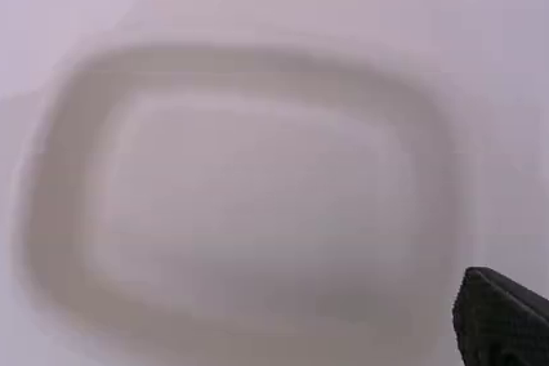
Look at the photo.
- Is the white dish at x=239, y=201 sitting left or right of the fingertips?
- Right
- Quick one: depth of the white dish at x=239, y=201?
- About 9.6 inches
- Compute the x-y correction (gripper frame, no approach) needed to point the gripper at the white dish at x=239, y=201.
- Right by 0.4 inches and down by 2.8 inches
